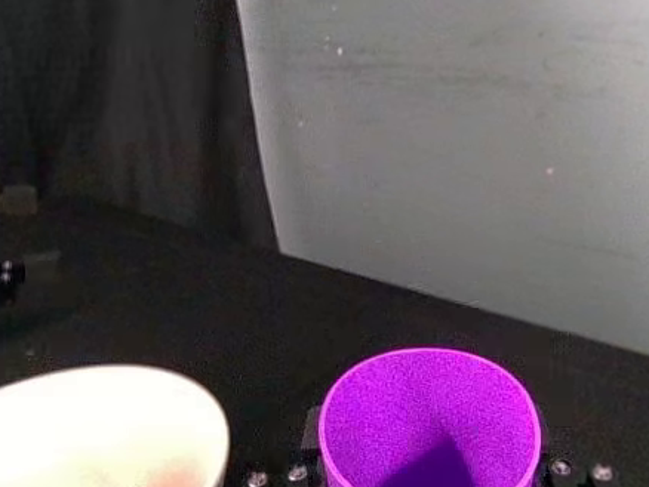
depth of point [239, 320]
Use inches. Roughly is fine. 19
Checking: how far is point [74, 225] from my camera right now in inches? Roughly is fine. 29
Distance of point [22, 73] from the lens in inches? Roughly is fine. 32
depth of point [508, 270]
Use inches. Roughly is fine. 30
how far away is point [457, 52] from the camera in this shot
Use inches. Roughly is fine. 28
